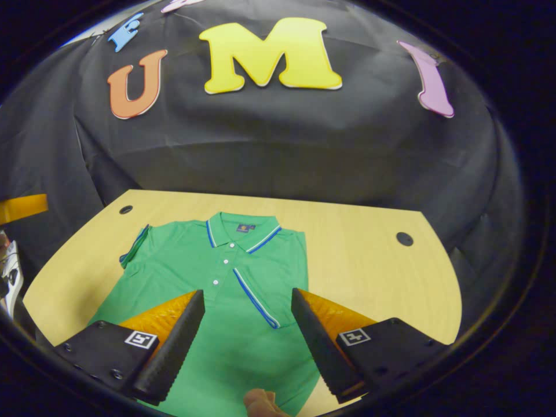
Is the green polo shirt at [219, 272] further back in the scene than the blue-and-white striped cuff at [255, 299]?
Yes

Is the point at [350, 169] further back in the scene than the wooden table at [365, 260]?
Yes

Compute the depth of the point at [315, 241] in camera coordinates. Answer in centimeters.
Around 39.8 centimeters.

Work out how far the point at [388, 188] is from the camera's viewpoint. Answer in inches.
19.0 inches from the camera.

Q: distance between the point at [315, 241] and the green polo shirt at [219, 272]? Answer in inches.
I'd say 8.4 inches.

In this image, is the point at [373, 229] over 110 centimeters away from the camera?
No

